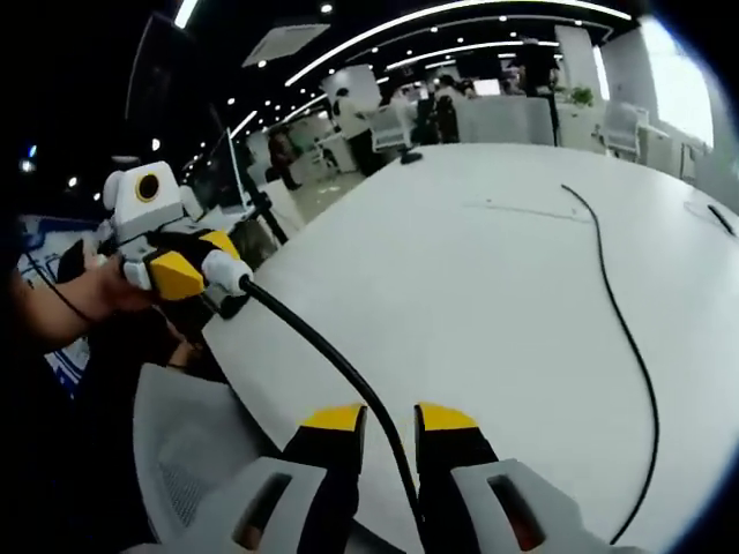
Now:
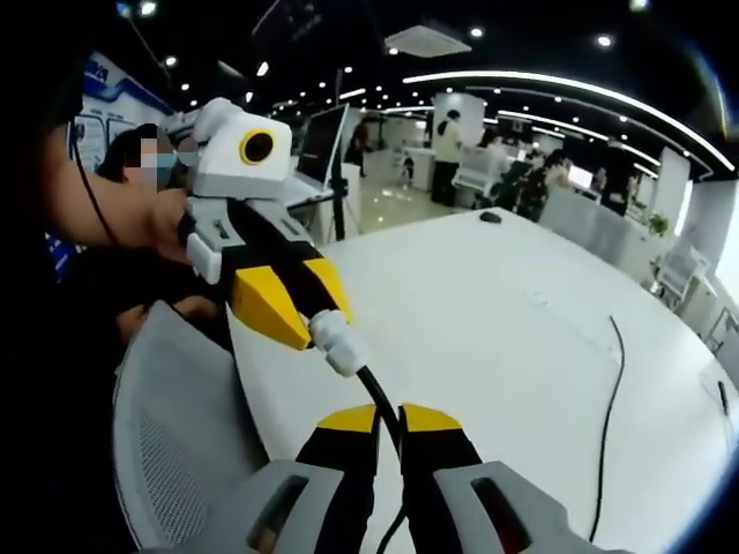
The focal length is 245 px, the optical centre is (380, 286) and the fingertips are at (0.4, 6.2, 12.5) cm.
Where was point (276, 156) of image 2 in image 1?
[164, 185]
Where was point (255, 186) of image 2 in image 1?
[160, 214]
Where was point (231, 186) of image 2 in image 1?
[142, 223]
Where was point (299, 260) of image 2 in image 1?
[196, 239]
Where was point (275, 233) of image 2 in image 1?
[180, 235]
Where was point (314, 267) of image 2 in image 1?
[207, 237]
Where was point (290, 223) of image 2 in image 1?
[192, 225]
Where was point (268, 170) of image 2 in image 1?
[163, 198]
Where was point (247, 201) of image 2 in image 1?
[161, 228]
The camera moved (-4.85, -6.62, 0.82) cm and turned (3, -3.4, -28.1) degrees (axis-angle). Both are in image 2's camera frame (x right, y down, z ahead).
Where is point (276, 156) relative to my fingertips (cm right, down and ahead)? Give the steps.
Same point in image 1: (164, 185)
Lens distortion: too large to triangulate
Estimated depth ≈ 14.6 cm
Right of the camera ≈ -7.4 cm
Down from the camera ≈ -9.4 cm
Offset = (right, down, depth) − fingertips = (-7.4, -9.4, 14.6) − (0.4, 6.2, 12.5) = (-7.8, -15.6, 2.1) cm
If I closed now, would that point be between the fingertips? no
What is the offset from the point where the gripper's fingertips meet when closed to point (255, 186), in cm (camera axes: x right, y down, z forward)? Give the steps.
Same point in image 1: (160, 214)
Lens distortion: too large to triangulate
Estimated depth ≈ 14.7 cm
Right of the camera ≈ -8.8 cm
Down from the camera ≈ -7.1 cm
Offset = (right, down, depth) − fingertips = (-8.8, -7.1, 14.7) − (0.4, 6.2, 12.5) = (-9.2, -13.3, 2.2) cm
If I closed now, would that point be between the fingertips? no
